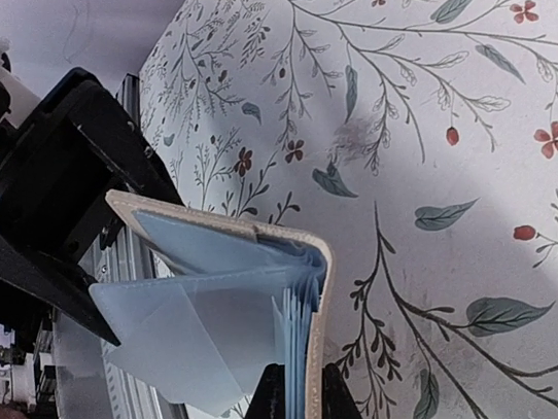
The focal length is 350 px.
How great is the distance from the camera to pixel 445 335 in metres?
0.115

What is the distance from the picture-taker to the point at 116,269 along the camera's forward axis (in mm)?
365

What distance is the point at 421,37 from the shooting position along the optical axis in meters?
0.147

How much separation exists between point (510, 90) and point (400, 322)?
103mm

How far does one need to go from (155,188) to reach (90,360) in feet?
1.318

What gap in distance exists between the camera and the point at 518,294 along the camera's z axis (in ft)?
0.323

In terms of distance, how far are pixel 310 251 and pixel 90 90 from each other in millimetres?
120

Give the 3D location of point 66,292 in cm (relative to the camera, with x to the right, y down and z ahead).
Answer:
(-8.1, 3.2, 11.4)

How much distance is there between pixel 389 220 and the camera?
0.143 m

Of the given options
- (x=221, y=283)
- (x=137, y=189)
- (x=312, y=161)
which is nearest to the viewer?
(x=221, y=283)

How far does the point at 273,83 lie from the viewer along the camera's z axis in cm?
22.4

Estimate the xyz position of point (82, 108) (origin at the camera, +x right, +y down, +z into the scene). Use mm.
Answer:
(-85, -42, 130)

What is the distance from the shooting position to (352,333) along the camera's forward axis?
14.4cm

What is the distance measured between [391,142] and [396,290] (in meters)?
0.065

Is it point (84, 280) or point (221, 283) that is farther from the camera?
point (84, 280)

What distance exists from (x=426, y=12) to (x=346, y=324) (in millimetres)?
156

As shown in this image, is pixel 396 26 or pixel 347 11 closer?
pixel 396 26

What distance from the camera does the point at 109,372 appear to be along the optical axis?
33.8 cm

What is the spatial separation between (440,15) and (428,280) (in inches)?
4.92

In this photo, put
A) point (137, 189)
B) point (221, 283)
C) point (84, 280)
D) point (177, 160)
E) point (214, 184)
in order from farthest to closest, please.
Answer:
point (177, 160)
point (214, 184)
point (84, 280)
point (137, 189)
point (221, 283)

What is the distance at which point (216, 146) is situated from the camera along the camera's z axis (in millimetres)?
257

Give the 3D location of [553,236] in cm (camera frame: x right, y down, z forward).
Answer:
(9.3, 1.0, 9.3)

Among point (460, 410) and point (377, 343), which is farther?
point (377, 343)
